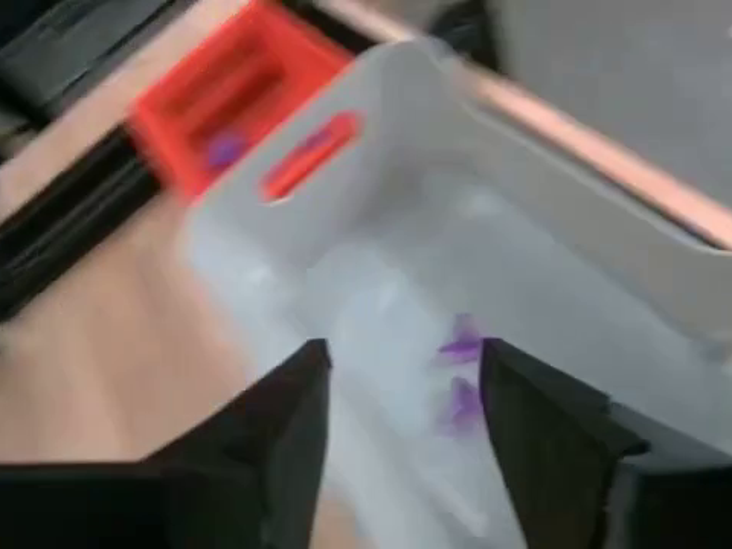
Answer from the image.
**depth from camera for the spot at pixel 339,288
Use inches.**
10.2

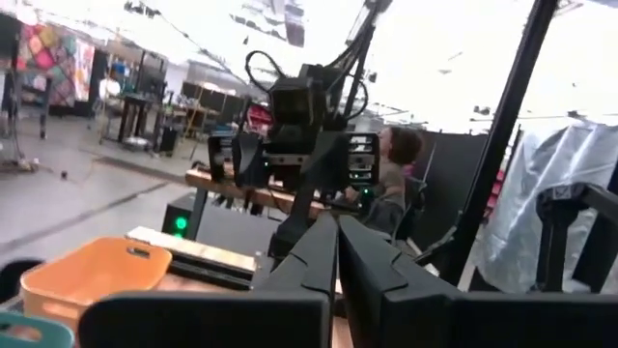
**depth from camera for the spot at pixel 518,65
Use inches.**
24.8

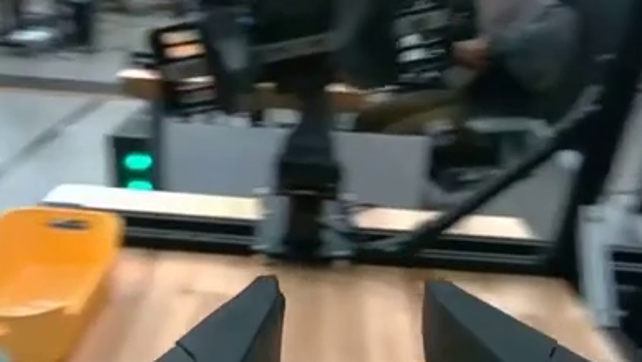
**depth from camera for the spot at pixel 34,40
Use inches.**
200.9

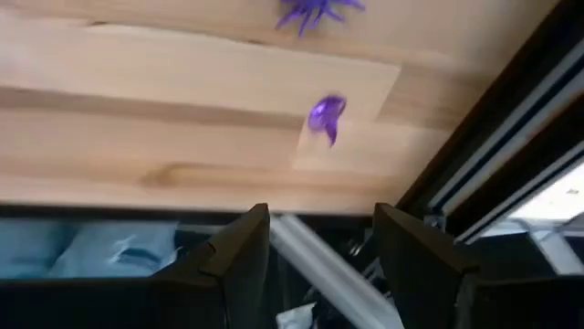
**depth from camera for the spot at pixel 245,142
Use inches.**
6.3

